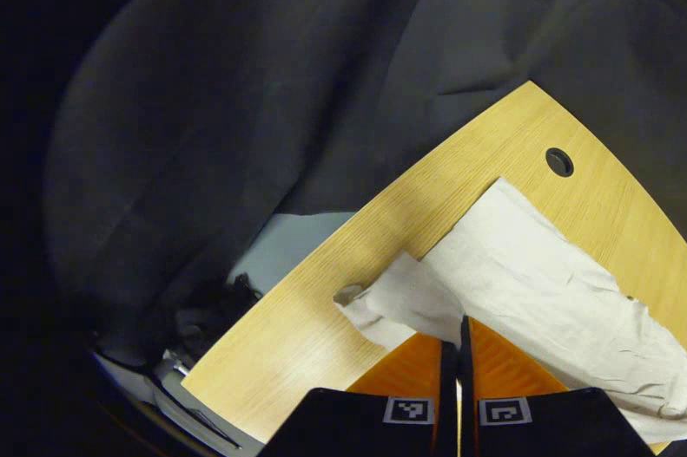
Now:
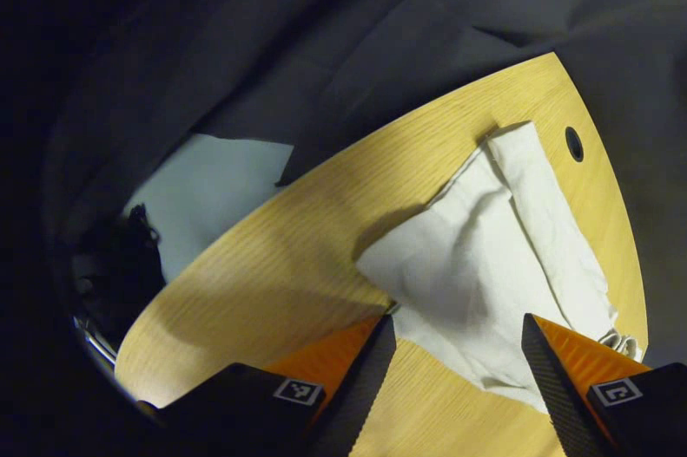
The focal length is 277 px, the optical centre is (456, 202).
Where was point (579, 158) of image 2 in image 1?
[568, 172]
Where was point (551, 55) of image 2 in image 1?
[527, 84]
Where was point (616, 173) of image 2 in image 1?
[629, 169]
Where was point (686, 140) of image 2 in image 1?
[679, 116]
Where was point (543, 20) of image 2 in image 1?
[486, 65]
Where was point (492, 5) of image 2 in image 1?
[439, 69]
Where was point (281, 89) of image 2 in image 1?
[325, 172]
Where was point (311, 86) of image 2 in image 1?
[347, 166]
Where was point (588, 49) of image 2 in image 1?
[553, 68]
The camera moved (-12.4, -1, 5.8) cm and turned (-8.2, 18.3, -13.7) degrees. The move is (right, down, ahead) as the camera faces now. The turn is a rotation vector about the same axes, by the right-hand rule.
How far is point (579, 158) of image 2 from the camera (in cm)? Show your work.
In image 1: (568, 172)
Lens distortion: too large to triangulate
Depth by eye ~ 37.9 cm
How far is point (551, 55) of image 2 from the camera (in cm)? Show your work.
In image 1: (527, 84)
Lens distortion: too large to triangulate
Depth by eye ~ 39.9 cm
